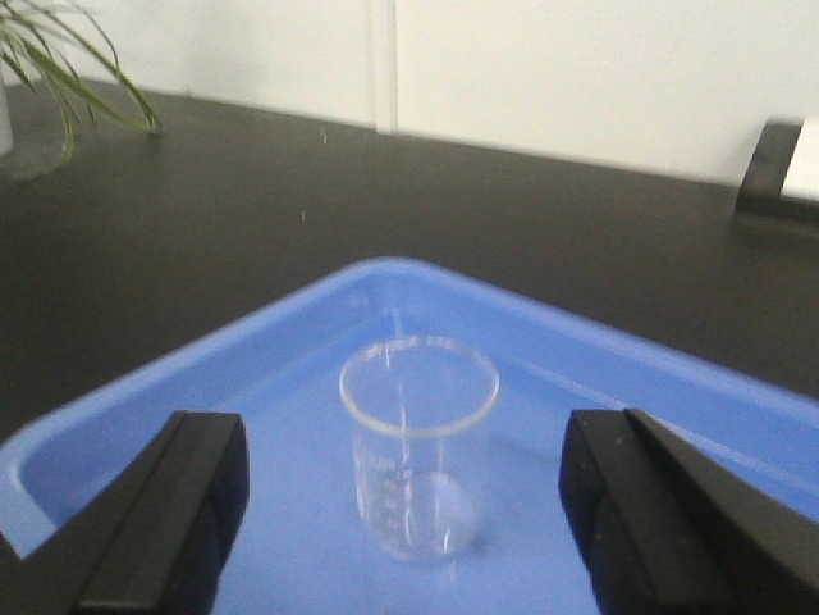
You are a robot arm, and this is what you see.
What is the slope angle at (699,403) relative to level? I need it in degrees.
Roughly 73 deg
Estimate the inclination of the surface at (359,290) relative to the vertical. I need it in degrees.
Roughly 24 deg
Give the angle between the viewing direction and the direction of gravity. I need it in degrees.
Roughly 59 deg
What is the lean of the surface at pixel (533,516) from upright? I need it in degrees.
Roughly 90 deg
